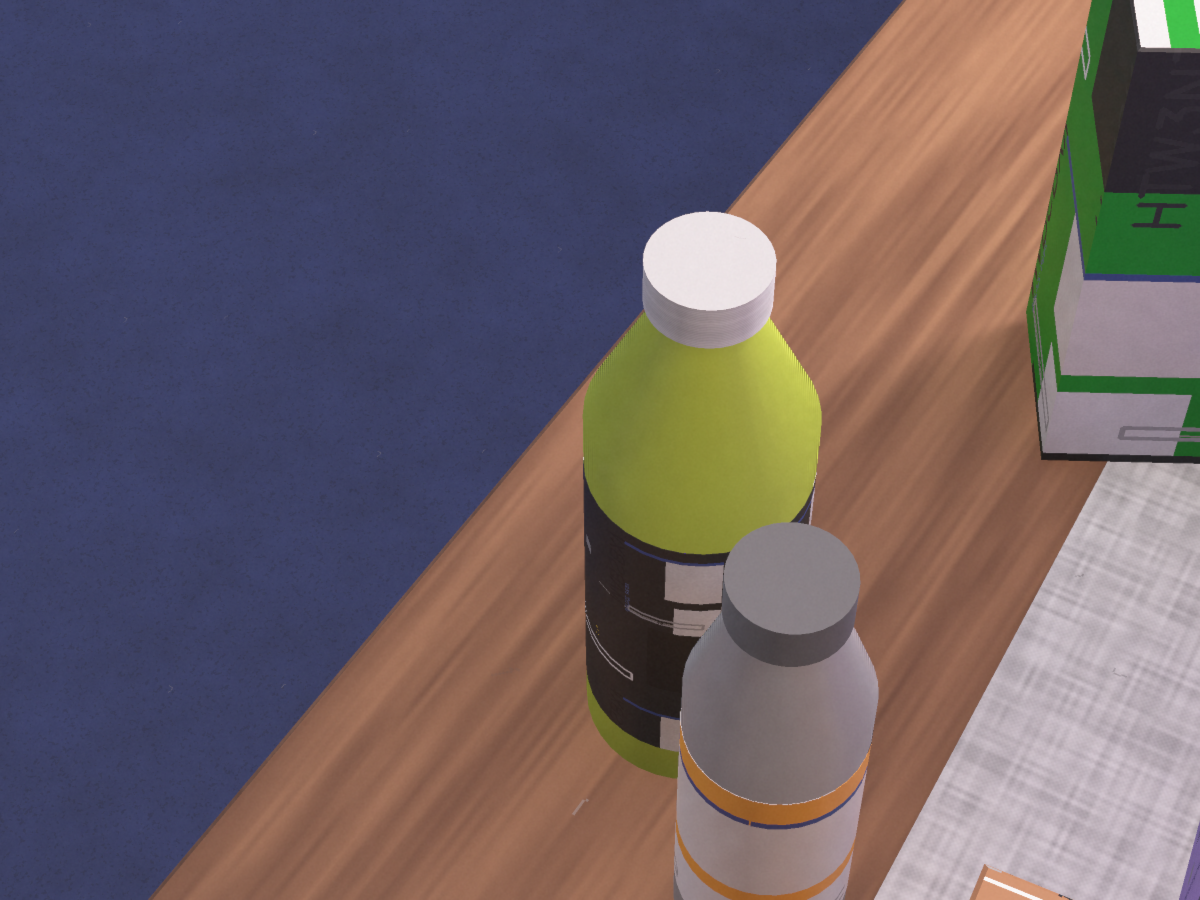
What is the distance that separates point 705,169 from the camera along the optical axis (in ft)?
5.754

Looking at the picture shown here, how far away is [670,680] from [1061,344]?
16.5cm

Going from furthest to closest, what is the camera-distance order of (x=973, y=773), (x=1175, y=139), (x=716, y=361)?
(x=973, y=773) > (x=1175, y=139) > (x=716, y=361)

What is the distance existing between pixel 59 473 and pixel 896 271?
0.931 m

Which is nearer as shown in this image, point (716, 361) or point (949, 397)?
point (716, 361)

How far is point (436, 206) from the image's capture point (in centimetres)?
173.2

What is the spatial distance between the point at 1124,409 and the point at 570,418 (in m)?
0.168

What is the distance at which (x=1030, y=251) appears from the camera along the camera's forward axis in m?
0.781

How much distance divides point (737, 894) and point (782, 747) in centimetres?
7.0

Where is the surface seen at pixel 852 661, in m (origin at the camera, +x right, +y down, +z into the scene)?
(0.057, 0.048, 0.537)

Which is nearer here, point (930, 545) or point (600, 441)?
point (600, 441)

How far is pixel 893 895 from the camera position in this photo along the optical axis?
63.6cm

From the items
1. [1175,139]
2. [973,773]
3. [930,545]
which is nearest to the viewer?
[1175,139]

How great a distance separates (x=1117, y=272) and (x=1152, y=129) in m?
0.055

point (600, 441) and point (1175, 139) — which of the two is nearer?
point (600, 441)

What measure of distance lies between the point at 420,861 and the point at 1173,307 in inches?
10.25

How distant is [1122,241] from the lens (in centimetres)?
64.6

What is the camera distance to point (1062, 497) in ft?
2.358

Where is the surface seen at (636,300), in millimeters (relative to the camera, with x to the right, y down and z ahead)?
(26, -106, 1675)

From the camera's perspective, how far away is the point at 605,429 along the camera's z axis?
56.5 cm

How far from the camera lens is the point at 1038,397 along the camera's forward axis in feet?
2.402

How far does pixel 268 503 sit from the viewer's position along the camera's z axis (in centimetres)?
156.7

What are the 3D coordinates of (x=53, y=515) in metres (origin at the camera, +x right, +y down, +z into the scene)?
(-0.360, 0.043, 1.562)
